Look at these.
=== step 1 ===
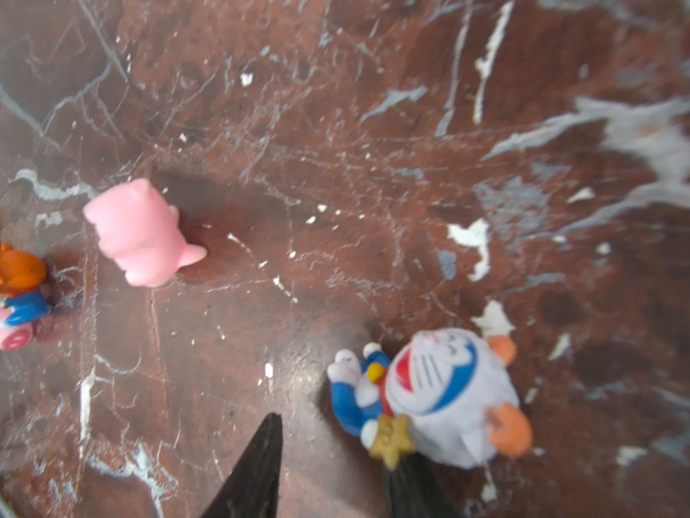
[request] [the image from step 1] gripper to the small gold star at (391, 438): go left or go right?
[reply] Right.
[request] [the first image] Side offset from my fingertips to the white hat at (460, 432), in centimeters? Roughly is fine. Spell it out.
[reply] Right: three centimetres.
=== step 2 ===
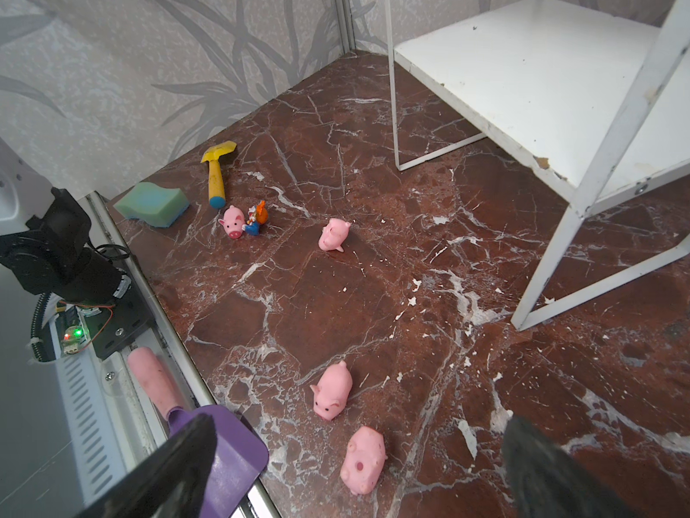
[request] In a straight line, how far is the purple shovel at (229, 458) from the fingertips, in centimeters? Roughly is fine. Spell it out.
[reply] Twenty-three centimetres.
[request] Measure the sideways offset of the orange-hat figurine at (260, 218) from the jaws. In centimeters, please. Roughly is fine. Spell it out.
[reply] Left: fourteen centimetres.
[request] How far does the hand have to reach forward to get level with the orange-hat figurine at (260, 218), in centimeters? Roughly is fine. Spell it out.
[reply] Thirty-six centimetres.
